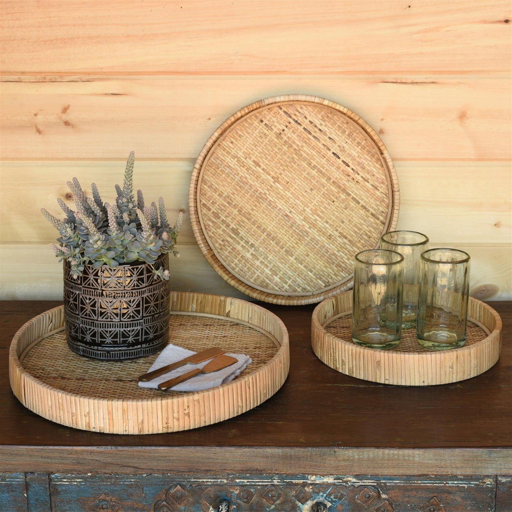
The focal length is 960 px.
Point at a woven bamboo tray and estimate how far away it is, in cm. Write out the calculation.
Location: (118, 381)
Edge pixels: (11, 387), (287, 352)
Size in the image = sqrt((287 - 11)**2 + (387 - 352)**2) = 278 px
Actual size ~ 47.0 cm
Distance from the camera = focal length * actual size / size in the image = 960 * 47.0 / 278 = 162.3 cm
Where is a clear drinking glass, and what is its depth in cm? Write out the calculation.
Location: (443, 299)
Edge pixels: (439, 349), (446, 248)
Size in the image = sqrt((446 - 439)**2 + (349 - 248)**2) = 101 px
Actual size ~ 17.7 cm
Distance from the camera = focal length * actual size / size in the image = 960 * 17.7 / 101 = 168.2 cm
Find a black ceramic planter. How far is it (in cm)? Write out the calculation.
Location: (117, 310)
Edge pixels: (66, 320), (168, 301)
Size in the image = sqrt((168 - 66)**2 + (320 - 301)**2) = 104 px
Actual size ~ 18.1 cm
Distance from the camera = focal length * actual size / size in the image = 960 * 18.1 / 104 = 167.1 cm
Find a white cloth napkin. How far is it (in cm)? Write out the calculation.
Location: (196, 380)
Edge pixels: (147, 372), (251, 362)
Size in the image = sqrt((251 - 147)**2 + (372 - 362)**2) = 104 px
Actual size ~ 17.9 cm
Distance from the camera = focal length * actual size / size in the image = 960 * 17.9 / 104 = 165.2 cm
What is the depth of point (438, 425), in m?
1.528
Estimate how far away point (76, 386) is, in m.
1.613
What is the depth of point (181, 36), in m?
1.913
